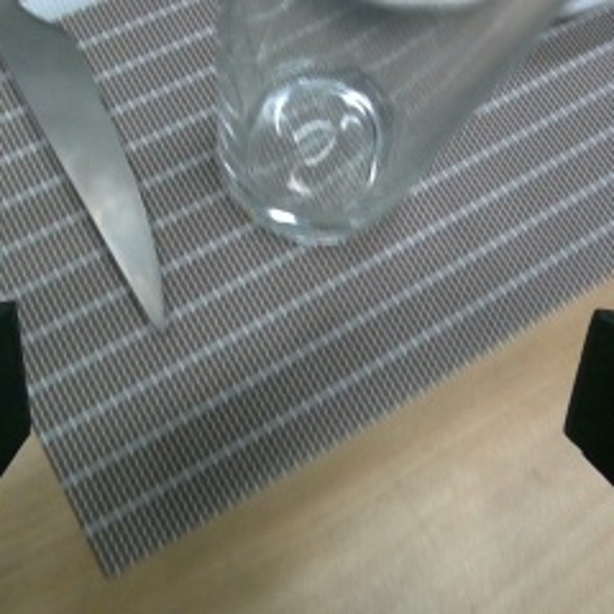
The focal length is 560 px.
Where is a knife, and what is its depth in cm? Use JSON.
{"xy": [88, 165], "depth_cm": 15.7}
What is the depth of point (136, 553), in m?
0.137
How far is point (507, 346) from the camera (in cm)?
15.6
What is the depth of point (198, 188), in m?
0.161
